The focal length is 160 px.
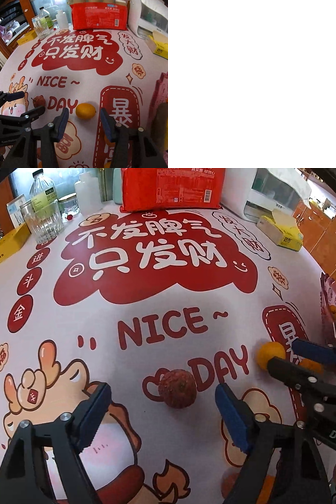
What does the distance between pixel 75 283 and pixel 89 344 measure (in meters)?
0.096

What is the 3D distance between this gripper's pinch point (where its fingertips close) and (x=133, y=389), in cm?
2.5

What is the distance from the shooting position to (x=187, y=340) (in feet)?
0.518

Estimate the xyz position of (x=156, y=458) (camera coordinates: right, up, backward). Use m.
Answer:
(-0.009, -0.107, -0.108)

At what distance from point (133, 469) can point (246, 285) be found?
26.0 cm

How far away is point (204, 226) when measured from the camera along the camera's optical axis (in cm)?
27.3

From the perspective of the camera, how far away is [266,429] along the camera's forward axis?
5.1 cm

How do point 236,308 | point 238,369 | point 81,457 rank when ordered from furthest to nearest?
point 236,308 > point 238,369 > point 81,457

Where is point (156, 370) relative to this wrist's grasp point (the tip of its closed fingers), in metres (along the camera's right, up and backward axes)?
(-0.004, 0.010, -0.013)

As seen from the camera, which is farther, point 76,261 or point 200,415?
point 76,261

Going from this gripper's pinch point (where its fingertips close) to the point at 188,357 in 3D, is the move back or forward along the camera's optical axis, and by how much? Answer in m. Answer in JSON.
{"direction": "forward", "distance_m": 0.022}

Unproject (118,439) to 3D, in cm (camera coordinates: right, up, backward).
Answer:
(-4.2, -8.9, -11.2)

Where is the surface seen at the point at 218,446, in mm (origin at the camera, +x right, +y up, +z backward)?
(48, -102, -117)

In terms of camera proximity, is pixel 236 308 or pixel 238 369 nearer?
pixel 238 369

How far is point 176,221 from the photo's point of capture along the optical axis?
0.269m

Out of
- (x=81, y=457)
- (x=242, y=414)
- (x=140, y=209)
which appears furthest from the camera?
(x=140, y=209)

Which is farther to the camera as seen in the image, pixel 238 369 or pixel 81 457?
pixel 238 369

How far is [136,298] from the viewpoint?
17.3 centimetres

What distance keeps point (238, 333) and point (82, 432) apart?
17.1cm

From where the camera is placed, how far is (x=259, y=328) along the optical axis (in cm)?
17.6

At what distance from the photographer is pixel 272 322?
0.184 metres

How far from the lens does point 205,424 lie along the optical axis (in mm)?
125

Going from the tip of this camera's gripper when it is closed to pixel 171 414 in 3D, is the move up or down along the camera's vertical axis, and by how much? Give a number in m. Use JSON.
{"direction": "down", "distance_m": 0.027}

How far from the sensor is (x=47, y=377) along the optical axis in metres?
0.124

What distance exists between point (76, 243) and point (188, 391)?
0.972 ft

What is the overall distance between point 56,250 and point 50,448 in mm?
310

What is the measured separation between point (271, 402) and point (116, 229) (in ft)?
1.179
